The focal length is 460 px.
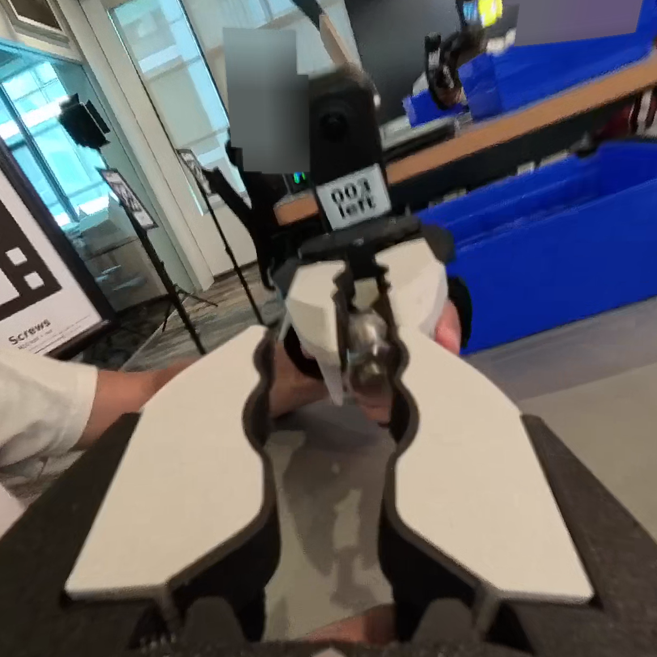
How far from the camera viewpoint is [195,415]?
0.091 m

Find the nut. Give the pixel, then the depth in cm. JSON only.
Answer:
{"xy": [369, 368], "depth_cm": 14.4}

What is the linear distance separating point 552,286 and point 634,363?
0.092m

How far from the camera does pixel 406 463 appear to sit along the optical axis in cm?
8.0

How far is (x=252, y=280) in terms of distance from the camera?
191.28 inches

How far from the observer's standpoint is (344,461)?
349 millimetres

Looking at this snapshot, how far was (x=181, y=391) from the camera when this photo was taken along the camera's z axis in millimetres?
98

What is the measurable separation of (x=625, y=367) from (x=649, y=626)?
32.9 cm

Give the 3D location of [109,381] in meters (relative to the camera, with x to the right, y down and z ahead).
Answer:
(-0.238, 0.061, 0.497)

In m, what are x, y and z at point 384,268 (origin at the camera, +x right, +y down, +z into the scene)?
(0.025, -0.026, 0.211)

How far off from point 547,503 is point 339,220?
23.9cm

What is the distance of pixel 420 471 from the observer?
0.078 m

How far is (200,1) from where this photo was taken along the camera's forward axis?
4663 mm

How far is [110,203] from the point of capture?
14.935ft
